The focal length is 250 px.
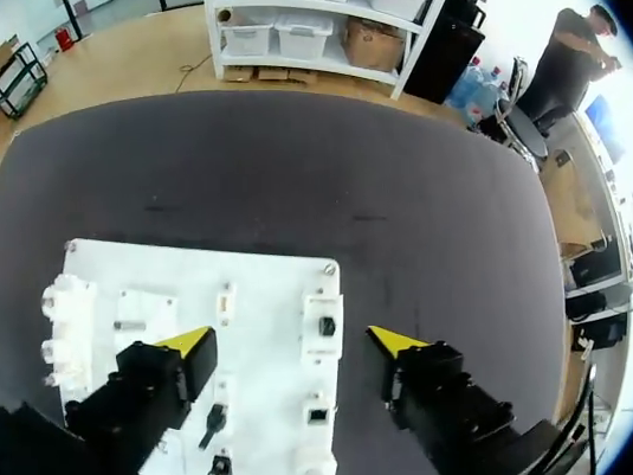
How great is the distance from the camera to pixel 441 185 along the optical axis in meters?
0.278

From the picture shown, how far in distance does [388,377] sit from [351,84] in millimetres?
1533

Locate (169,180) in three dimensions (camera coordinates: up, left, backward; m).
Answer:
(0.060, 0.152, -0.225)

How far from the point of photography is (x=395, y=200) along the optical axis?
25.8 centimetres

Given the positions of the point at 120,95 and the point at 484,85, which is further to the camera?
the point at 484,85

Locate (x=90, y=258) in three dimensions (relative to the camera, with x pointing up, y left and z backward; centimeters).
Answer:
(-2.1, 23.1, -17.8)

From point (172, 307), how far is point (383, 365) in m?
0.171

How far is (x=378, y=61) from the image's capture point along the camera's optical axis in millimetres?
1100

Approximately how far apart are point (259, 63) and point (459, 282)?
138.9 centimetres

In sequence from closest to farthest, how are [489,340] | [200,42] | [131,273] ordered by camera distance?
[131,273]
[489,340]
[200,42]

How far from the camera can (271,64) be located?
111.0 cm

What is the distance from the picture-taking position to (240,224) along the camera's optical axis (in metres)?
0.223

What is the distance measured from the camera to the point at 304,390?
0.179 m

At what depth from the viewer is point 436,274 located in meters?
0.239

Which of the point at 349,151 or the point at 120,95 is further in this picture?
the point at 120,95

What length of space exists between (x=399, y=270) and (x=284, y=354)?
5.18 inches

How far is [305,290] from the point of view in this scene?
0.675 ft

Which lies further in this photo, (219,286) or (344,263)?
(344,263)

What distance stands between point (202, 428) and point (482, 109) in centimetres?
183.2

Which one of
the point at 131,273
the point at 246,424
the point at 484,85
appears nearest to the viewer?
the point at 246,424

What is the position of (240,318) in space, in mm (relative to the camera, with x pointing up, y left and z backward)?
(-66, 61, -191)

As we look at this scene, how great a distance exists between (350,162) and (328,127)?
0.055 m

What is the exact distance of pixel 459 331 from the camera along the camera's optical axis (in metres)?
0.224
